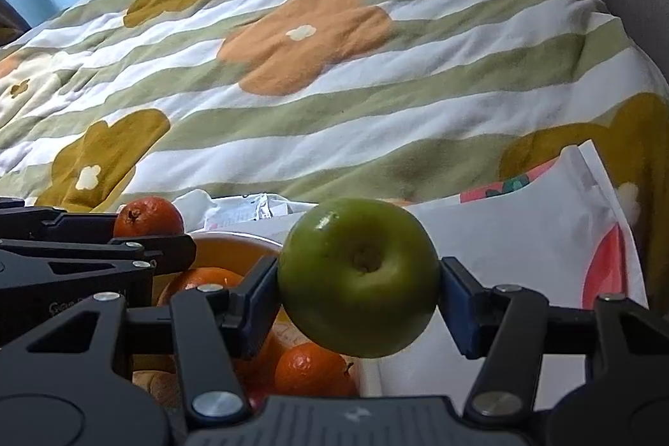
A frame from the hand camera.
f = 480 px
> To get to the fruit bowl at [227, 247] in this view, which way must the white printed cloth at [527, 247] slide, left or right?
left
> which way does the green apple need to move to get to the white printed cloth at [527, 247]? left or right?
right
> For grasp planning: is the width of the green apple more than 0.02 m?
yes
